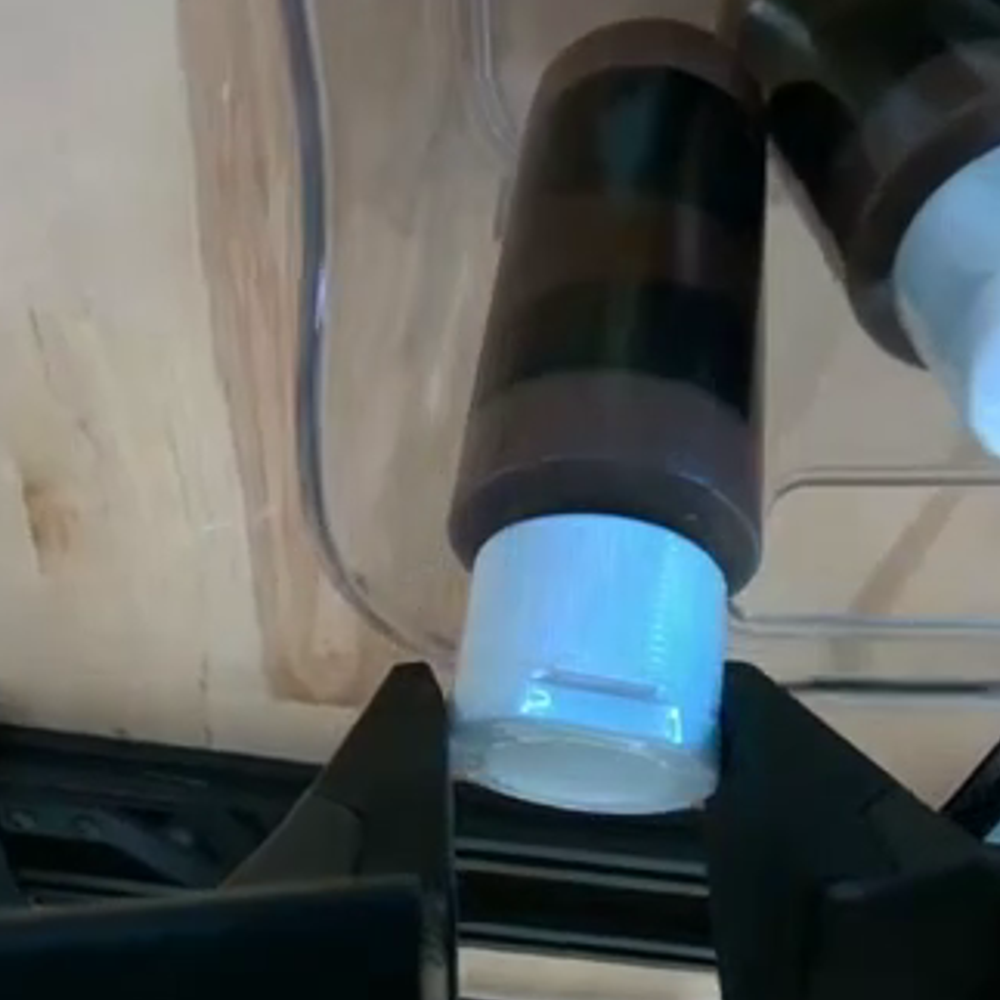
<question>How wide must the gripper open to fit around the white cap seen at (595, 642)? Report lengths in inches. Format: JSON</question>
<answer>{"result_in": 1.0}</answer>
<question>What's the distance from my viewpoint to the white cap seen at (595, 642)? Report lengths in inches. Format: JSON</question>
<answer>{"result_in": 3.6}</answer>
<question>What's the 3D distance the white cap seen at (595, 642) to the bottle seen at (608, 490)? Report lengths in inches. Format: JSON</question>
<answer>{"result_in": 0.6}</answer>
